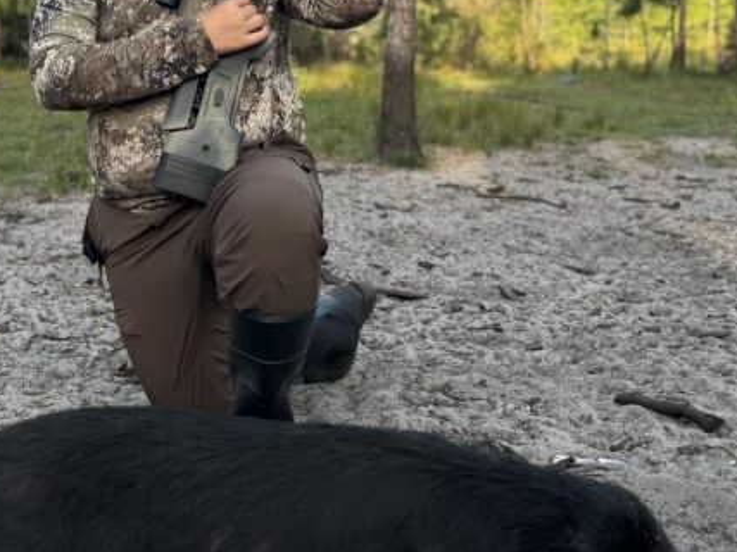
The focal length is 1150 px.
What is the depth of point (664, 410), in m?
3.889
